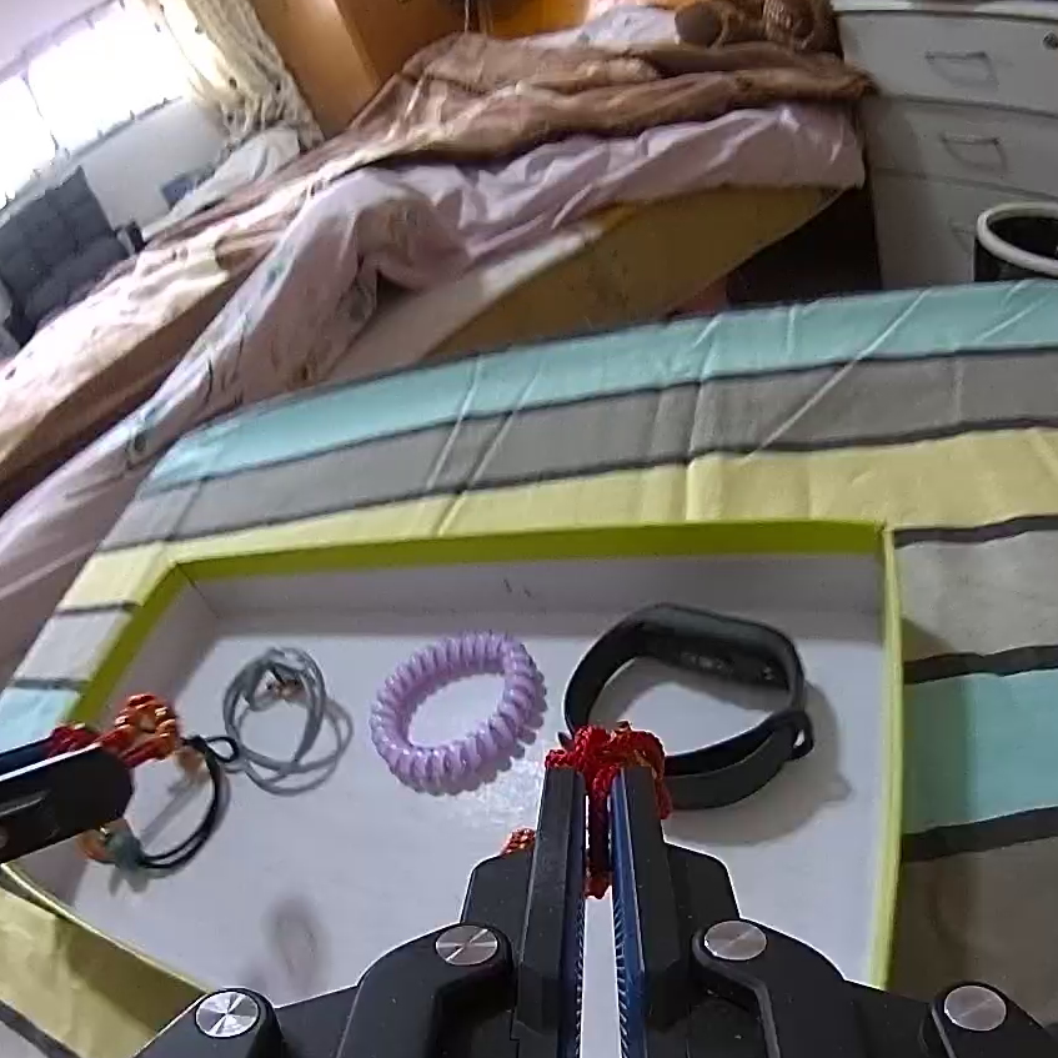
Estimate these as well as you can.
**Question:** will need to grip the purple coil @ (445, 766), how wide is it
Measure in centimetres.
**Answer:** 5.4 centimetres.

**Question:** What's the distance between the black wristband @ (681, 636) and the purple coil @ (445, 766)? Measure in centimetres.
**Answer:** 7.5 centimetres.

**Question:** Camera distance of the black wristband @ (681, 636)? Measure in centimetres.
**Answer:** 20.8 centimetres.

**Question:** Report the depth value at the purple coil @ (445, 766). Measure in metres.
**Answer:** 0.211 metres.

